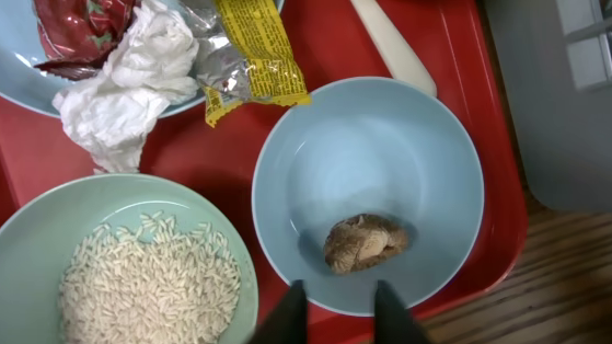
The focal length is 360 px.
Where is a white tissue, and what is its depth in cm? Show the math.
Position in the image: (110, 106)
Edges: (83, 147), (189, 30)
Size in the image = sqrt((189 - 83)**2 + (147 - 30)**2) = 158 px
True size ~ 7.8 cm
Depth = focal length * true size / size in the image = 360 * 7.8 / 158 = 17.8 cm
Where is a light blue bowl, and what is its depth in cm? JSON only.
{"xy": [368, 152], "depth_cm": 22.3}
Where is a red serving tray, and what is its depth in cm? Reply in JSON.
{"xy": [200, 156], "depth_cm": 20.8}
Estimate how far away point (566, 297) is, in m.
0.253
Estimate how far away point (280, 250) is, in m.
0.184
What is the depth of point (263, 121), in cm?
21.4
